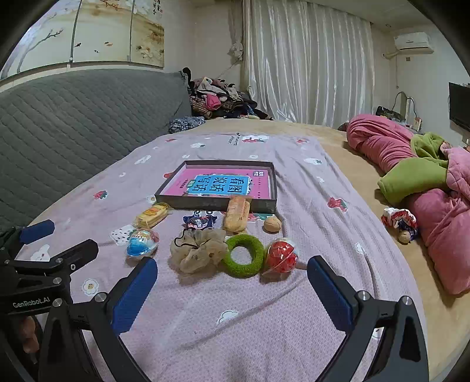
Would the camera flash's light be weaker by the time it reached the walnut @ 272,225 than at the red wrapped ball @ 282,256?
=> Yes.
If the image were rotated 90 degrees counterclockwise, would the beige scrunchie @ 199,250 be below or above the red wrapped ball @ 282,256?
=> Below.
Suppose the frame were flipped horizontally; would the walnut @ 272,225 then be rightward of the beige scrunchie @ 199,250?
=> No.
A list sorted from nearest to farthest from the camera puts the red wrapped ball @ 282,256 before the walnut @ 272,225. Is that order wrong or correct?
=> Correct.
